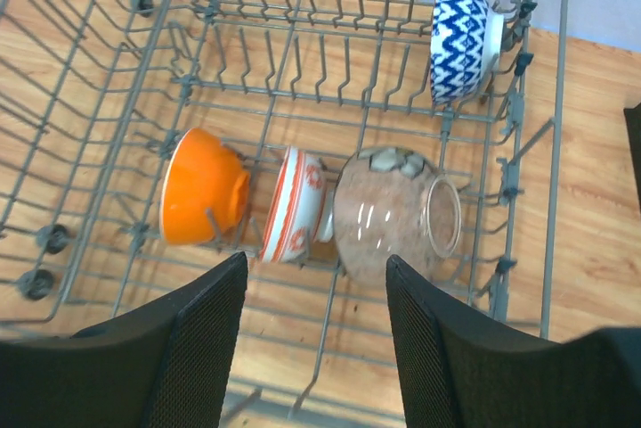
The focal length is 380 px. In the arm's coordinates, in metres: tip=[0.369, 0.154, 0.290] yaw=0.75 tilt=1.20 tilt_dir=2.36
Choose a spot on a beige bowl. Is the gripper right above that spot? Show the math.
Beige bowl: pixel (396, 209)
Going straight down, the gripper lands at: (348, 314)
Gap right in the image ≈ 0.043 m
Gap up in the image ≈ 0.065 m
Image right, in the arm's axes = (cos(yaw), sin(yaw)) = (cos(0.75), sin(0.75)) = (0.732, 0.682)
Image up, in the arm's axes = (-sin(yaw), cos(yaw)) = (-0.682, 0.732)
Move = gap right * image right + gap up * image up = 0.043 * (0.732, 0.682) + 0.065 * (-0.682, 0.732) = (-0.013, 0.077) m
Goal = tip + move = (0.369, 0.154) + (-0.013, 0.077) = (0.356, 0.231) m
Length of the move = sqrt((-0.013)^2 + 0.077^2) = 0.078 m
Lined up (within 0.02 m)? 0.078 >= 0.02, so no
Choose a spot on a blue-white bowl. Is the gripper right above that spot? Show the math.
Blue-white bowl: pixel (466, 26)
Going straight down, the gripper lands at: (348, 314)
Gap right in the image ≈ 0.109 m
Gap up in the image ≈ 0.225 m
Image right, in the arm's axes = (cos(yaw), sin(yaw)) = (cos(0.75), sin(0.75)) = (0.732, 0.682)
Image up, in the arm's axes = (-sin(yaw), cos(yaw)) = (-0.682, 0.732)
Move = gap right * image right + gap up * image up = 0.109 * (0.732, 0.682) + 0.225 * (-0.682, 0.732) = (-0.074, 0.239) m
Goal = tip + move = (0.369, 0.154) + (-0.074, 0.239) = (0.295, 0.393) m
Length of the move = sqrt((-0.074)^2 + 0.239^2) = 0.250 m
Lined up (within 0.02 m)? 0.250 >= 0.02, so no
